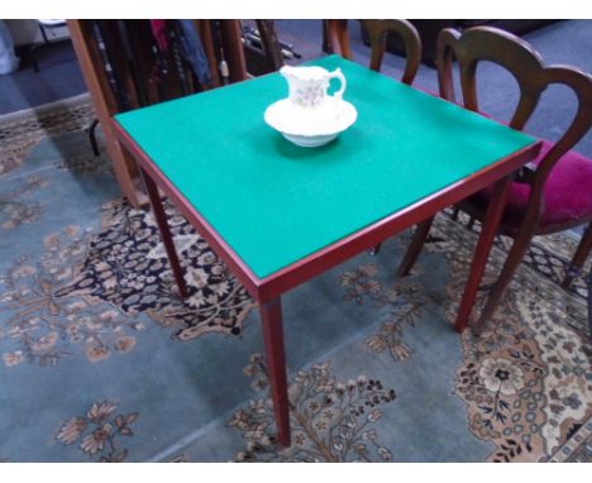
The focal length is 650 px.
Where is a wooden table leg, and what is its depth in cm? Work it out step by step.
Pixel: (482, 250)
Endpoints: (458, 331), (506, 176)
Apparent size = sqrt((506 - 458)^2 + (331 - 176)^2) = 162 px
True size: about 46.1 cm
Depth = focal length * true size / apparent size = 650 * 46.1 / 162 = 185.0 cm
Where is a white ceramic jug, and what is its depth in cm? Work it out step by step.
Pixel: (310, 85)
Endpoints: (280, 72), (344, 87)
Apparent size = sqrt((344 - 280)^2 + (87 - 72)^2) = 66 px
True size: about 16.3 cm
Depth = focal length * true size / apparent size = 650 * 16.3 / 66 = 160.5 cm
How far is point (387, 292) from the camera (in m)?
2.305
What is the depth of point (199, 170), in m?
1.587
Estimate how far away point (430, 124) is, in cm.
171.7
